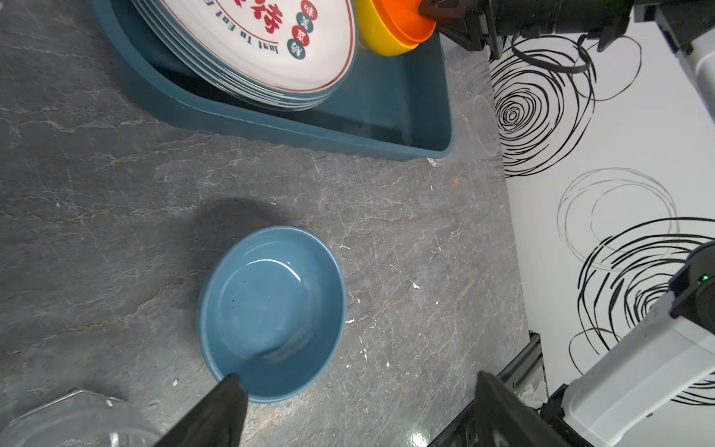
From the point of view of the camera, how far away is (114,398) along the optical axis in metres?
0.178

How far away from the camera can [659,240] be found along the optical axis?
0.555m

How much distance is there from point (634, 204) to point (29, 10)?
0.863m

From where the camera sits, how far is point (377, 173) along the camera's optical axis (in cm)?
37.1

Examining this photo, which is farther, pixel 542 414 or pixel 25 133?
pixel 542 414

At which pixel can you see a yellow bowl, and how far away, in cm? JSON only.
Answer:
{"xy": [371, 33], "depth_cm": 32.4}

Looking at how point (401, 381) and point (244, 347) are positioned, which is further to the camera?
point (401, 381)

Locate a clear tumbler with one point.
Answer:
(63, 436)

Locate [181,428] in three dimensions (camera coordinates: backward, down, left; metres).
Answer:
(-0.070, 0.046, 0.042)

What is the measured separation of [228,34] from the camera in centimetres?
22.6

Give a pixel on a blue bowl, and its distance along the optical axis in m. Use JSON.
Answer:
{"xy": [272, 311], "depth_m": 0.253}

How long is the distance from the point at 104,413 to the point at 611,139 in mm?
854

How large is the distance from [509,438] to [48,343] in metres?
0.229

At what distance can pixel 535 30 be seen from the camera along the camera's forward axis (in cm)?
29.7

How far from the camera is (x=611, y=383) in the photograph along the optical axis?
331mm

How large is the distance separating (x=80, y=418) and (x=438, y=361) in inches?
14.73

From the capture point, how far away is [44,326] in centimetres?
16.2

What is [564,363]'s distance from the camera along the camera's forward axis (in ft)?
2.195

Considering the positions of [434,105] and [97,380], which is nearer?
[97,380]

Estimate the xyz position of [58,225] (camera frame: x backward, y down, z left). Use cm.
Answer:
(-17.1, 0.1, 17.5)
